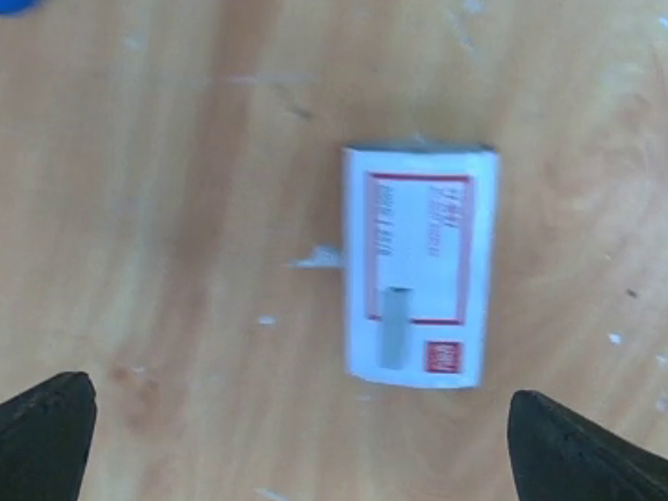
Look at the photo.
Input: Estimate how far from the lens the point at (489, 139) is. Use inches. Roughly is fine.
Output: Estimated at 8 in.
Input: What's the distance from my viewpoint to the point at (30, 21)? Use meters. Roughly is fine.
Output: I'd say 0.21 m.
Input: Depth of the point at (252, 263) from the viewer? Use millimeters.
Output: Depth: 221 mm.
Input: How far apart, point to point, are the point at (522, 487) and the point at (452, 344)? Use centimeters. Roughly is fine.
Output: Just about 7 cm.
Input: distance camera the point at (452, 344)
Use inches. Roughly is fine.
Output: Estimated at 8 in.
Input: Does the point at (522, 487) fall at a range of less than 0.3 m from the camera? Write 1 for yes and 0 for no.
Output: 1
